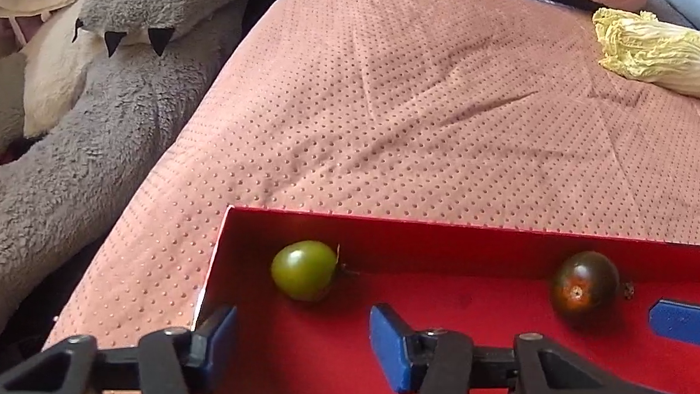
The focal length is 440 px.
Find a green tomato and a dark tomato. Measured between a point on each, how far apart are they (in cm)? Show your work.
Green tomato: pixel (304, 269), depth ≈ 17.8 cm
Dark tomato: pixel (584, 288), depth ≈ 16.6 cm
Difference in the image plane ≈ 12.7 cm
Depth difference = 17.8 - 16.6 = 1.2 cm
Straight-line distance = √(difference in the image plane² + depth difference²) = √(12.7² + 1.2²) = 12.8 cm
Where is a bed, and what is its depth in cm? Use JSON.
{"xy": [415, 92], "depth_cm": 29.4}
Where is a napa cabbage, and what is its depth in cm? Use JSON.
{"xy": [661, 52], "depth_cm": 32.5}
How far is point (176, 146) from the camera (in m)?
0.291
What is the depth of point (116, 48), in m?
0.616
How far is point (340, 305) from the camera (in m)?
0.191
